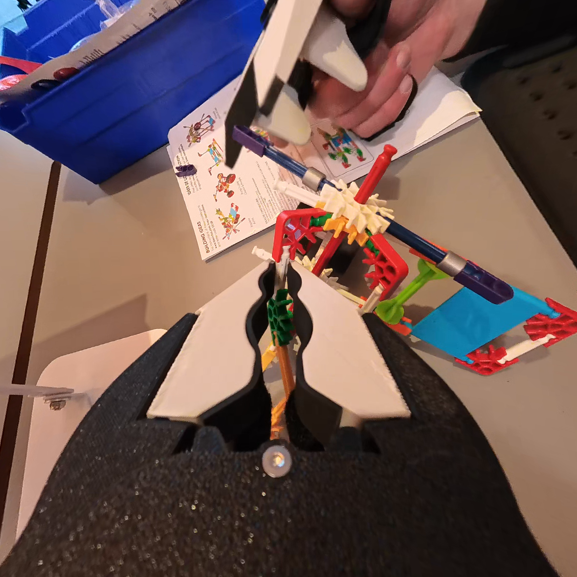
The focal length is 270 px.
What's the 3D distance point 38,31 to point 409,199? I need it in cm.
About 51.3 cm.
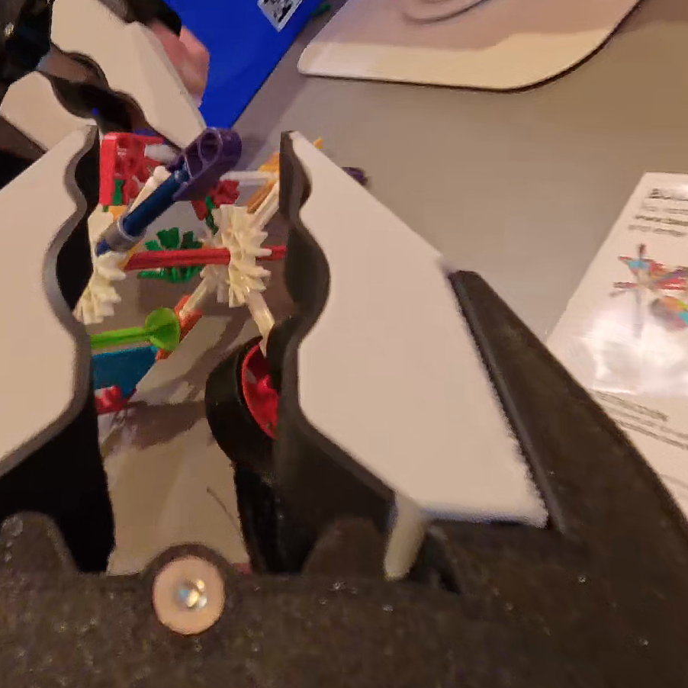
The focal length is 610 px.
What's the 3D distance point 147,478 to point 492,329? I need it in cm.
About 21.7 cm.
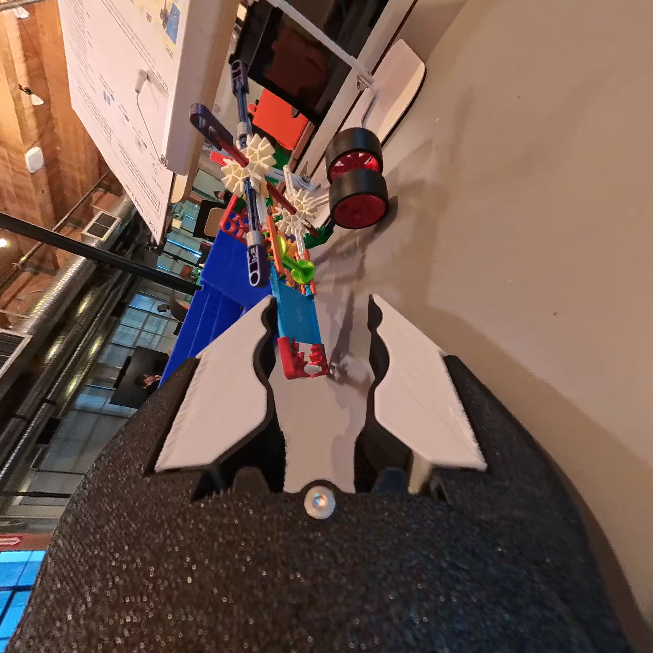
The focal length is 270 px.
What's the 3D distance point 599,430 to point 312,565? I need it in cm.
About 8.1 cm.
